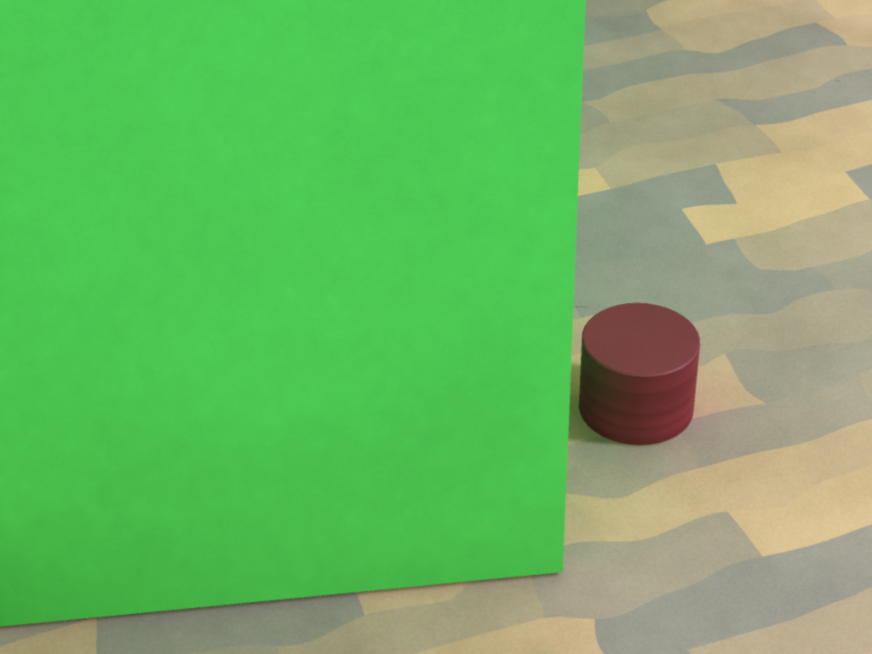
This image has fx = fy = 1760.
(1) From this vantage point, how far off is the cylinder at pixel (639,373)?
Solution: approx. 47.7 cm
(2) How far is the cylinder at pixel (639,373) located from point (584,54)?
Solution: approx. 22.2 cm
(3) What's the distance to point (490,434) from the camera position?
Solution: approx. 42.1 cm
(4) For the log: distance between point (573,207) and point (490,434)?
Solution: approx. 6.7 cm
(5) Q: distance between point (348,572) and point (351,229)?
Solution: approx. 10.6 cm
